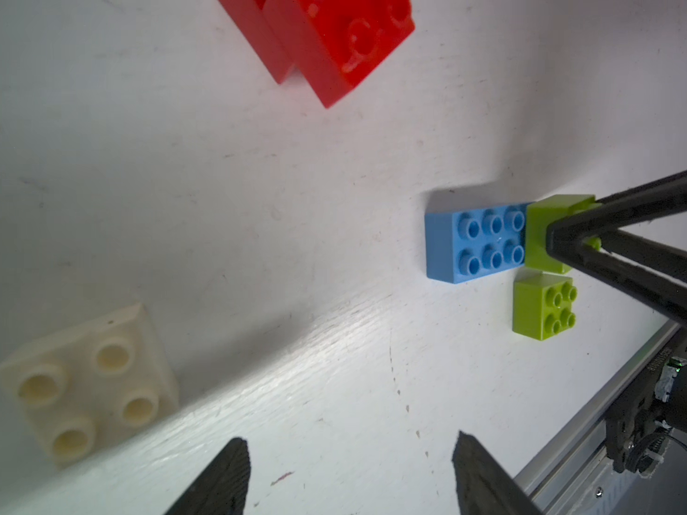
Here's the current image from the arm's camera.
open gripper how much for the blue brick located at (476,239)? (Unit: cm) It's about 3.1 centimetres across.
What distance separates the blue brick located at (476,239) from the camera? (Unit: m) Roughly 0.150 metres.
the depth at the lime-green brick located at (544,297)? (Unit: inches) Approximately 7.3 inches.
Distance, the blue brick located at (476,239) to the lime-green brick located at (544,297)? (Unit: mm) roughly 72 millimetres
